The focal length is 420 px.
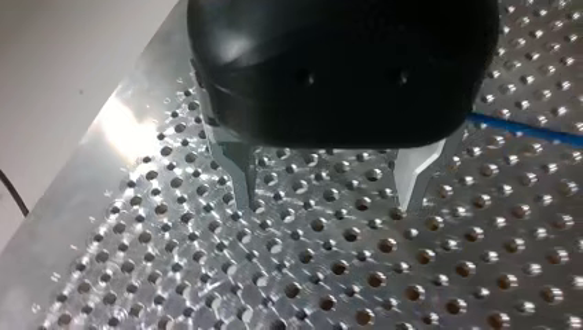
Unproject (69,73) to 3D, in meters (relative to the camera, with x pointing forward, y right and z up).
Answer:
(1.372, -0.737, 0.329)

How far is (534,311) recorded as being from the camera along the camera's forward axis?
0.658 feet

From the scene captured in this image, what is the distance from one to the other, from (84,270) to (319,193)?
150mm

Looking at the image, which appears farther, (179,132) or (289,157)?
(179,132)

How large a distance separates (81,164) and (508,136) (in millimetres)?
279

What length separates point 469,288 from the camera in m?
0.21

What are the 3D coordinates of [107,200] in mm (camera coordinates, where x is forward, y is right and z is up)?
(277, -123, -17)

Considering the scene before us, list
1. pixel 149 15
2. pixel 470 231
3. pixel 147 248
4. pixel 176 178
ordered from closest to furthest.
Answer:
pixel 470 231 → pixel 147 248 → pixel 176 178 → pixel 149 15

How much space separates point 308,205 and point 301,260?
0.110ft

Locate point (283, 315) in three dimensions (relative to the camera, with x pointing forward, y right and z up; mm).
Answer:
(220, -6, -74)

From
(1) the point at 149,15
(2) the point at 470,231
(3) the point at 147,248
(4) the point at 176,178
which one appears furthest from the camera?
(1) the point at 149,15

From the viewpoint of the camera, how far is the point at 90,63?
1404mm

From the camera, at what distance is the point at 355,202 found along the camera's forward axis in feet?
0.80

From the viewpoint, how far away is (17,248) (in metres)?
0.27

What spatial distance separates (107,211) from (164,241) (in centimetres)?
4.8

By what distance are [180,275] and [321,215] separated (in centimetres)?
8.8

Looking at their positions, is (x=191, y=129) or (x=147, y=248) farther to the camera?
(x=191, y=129)

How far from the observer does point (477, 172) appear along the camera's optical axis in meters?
0.24

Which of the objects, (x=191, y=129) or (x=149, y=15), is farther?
(x=149, y=15)

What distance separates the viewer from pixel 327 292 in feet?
0.73

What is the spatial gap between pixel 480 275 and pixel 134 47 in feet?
4.83

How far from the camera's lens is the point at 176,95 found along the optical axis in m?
0.31

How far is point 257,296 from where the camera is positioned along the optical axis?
22.7 centimetres
